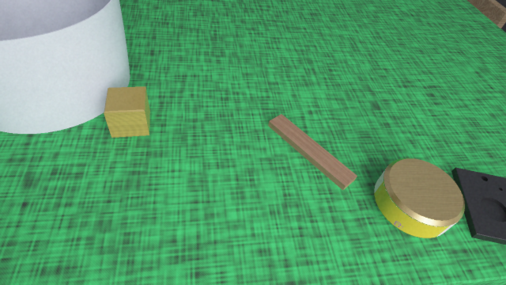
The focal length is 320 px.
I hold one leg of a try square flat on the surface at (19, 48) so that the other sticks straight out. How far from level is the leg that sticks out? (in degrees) Around 1 degree
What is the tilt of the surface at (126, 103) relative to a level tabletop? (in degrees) Around 0 degrees
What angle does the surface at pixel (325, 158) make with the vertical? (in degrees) Around 90 degrees
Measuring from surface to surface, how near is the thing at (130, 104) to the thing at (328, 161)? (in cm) Around 14.9 cm
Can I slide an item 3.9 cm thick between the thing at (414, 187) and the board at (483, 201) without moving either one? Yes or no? No
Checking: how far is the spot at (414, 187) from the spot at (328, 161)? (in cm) Around 9.4 cm
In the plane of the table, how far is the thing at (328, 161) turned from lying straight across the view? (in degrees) Around 48 degrees
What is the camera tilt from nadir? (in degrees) Around 42 degrees
